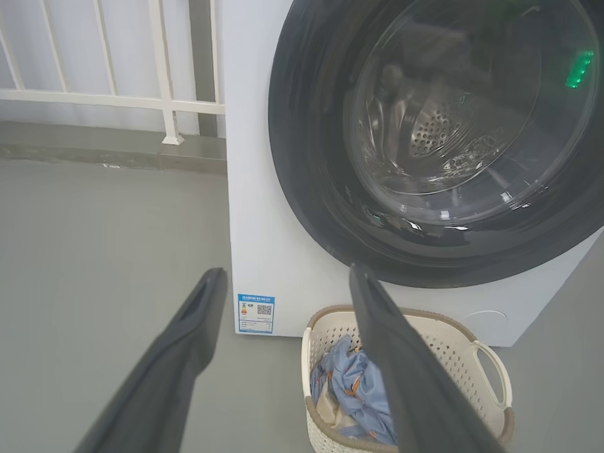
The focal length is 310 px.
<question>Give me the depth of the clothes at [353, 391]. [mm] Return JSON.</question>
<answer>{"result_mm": 477}</answer>
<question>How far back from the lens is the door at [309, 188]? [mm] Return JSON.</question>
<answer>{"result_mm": 400}</answer>
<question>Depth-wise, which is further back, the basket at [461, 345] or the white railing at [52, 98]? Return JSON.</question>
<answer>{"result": "white railing"}</answer>
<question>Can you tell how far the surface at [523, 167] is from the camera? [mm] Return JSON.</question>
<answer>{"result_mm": 446}</answer>
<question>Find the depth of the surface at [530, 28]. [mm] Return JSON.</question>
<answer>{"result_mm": 348}</answer>
